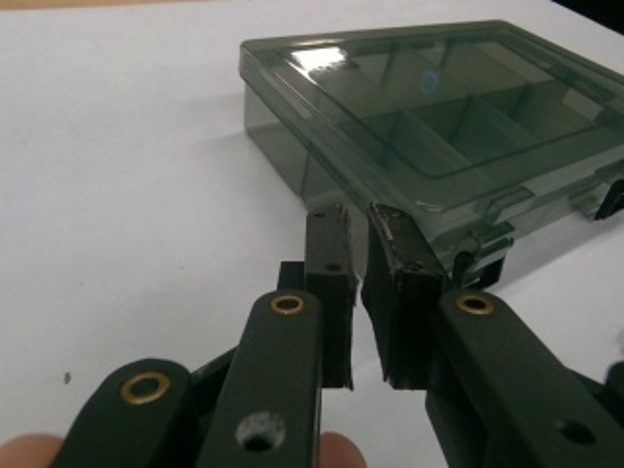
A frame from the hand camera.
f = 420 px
Operator: How far is the spot at pixel column 381, row 108 from where the picture was taken? Use a full sentence.
Robot: Along the camera's viewing axis, the spot at pixel column 381, row 108 is 19.1 centimetres out.
Operator: which is nearer, the box at pixel column 445, row 117 or the spot at pixel column 55, row 289
Use a full sentence.
Robot: Looking at the box at pixel column 445, row 117 and the spot at pixel column 55, row 289, what sits nearer the lens is the spot at pixel column 55, row 289.
Operator: Camera distance of the spot at pixel column 498, row 39? Use a full sentence.
Robot: The estimated depth of the spot at pixel column 498, row 39 from the camera is 28.6 centimetres.
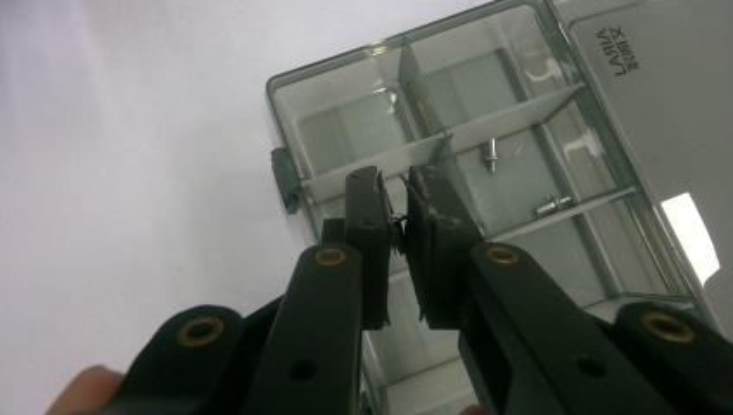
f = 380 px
Operator: How far is the box at pixel column 286, row 95 from where the picture was taken? Use a full sentence.
Robot: Along the camera's viewing axis, the box at pixel column 286, row 95 is 17.3 centimetres out.
Operator: which is nearer, the spot at pixel column 460, row 286 or the spot at pixel column 709, row 135
Use a full sentence.
Robot: Looking at the spot at pixel column 460, row 286 and the spot at pixel column 709, row 135, what sits nearer the lens is the spot at pixel column 460, row 286.
Operator: Camera distance of the spot at pixel column 140, row 222? Use a full sentence.
Robot: The estimated depth of the spot at pixel column 140, row 222 from the camera is 19.9 centimetres.
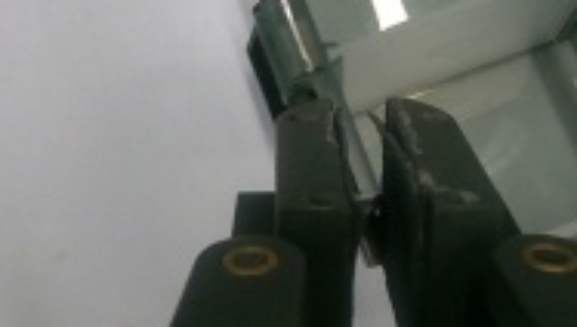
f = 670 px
Operator: How far is the black latch at pixel column 269, row 57 from where the picture was taken? Use a full sentence.
Robot: Along the camera's viewing axis, the black latch at pixel column 269, row 57 is 15.1 centimetres out.
Operator: Camera distance of the spot at pixel column 109, row 109? Use a full sentence.
Robot: The estimated depth of the spot at pixel column 109, row 109 from the camera is 18.3 centimetres.
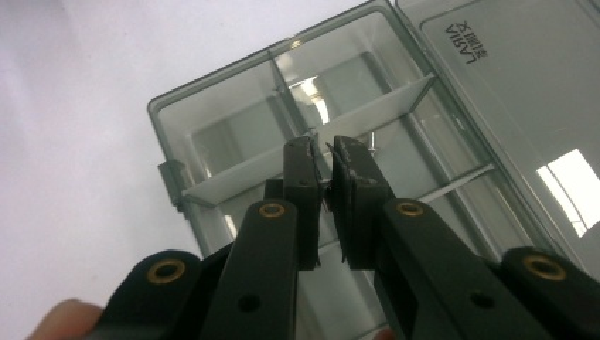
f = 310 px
Operator: How far is the spot at pixel column 270, row 233 from where the picture was taken? Use a full sentence.
Robot: Along the camera's viewing axis, the spot at pixel column 270, row 233 is 6.7 centimetres out.
Operator: Camera distance of the spot at pixel column 261, row 251? Use a full sentence.
Robot: The estimated depth of the spot at pixel column 261, row 251 from the camera is 6.2 centimetres.
